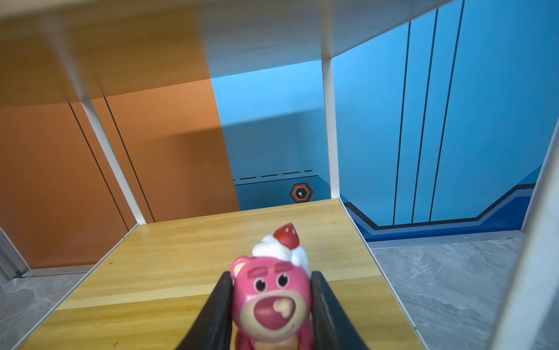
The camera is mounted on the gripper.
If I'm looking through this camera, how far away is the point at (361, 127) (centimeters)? 35.4
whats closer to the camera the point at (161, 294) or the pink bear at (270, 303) pink bear at (270, 303)
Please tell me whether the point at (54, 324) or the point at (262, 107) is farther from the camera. point at (262, 107)
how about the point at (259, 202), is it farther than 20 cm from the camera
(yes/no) Yes
